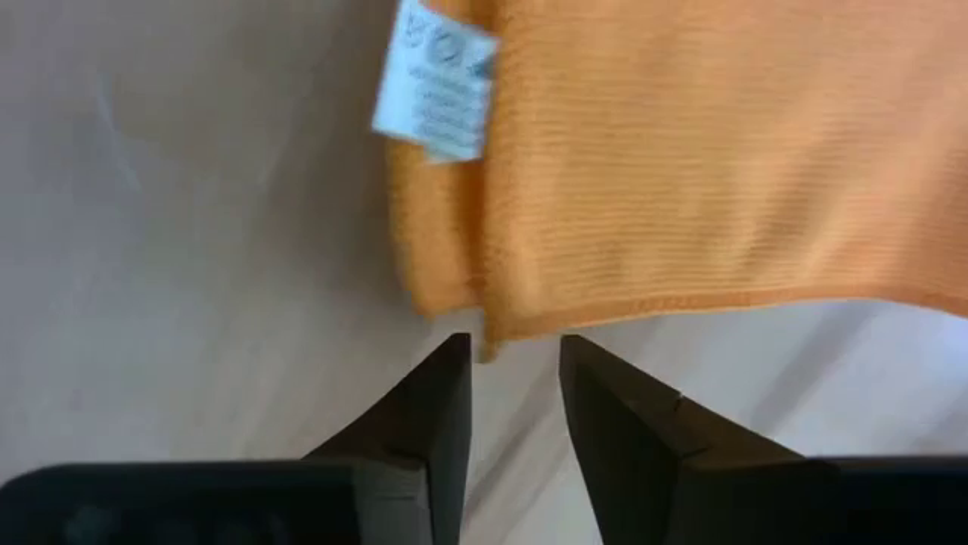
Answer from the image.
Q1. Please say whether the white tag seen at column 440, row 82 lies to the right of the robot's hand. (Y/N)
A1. N

